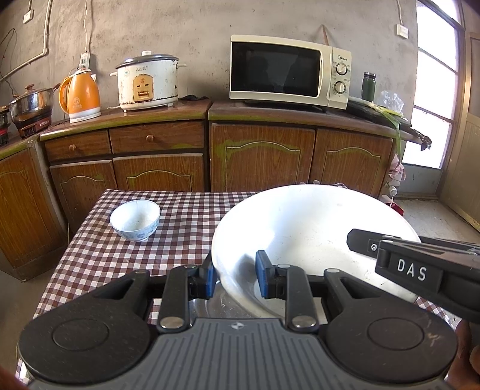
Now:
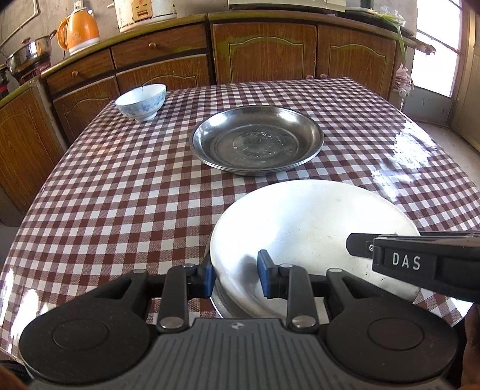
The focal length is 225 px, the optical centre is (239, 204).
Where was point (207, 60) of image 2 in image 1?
[203, 160]
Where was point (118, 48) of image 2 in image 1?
[117, 132]
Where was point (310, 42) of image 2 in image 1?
[307, 148]
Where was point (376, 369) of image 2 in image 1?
on the gripper
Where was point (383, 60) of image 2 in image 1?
[378, 161]
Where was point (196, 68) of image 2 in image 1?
[192, 167]
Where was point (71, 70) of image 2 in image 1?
[69, 142]
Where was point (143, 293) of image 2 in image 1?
on the gripper
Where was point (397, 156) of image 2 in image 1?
hidden
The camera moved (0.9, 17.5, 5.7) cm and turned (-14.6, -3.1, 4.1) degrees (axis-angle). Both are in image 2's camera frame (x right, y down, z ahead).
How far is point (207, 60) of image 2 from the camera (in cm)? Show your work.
Match in image 1: (203, 160)
Lens distortion: too large to triangulate
Depth by eye ≈ 68.8 cm
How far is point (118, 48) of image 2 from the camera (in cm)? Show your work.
Match in image 1: (117, 132)
Lens distortion: too large to triangulate
Depth by eye ≈ 58.9 cm
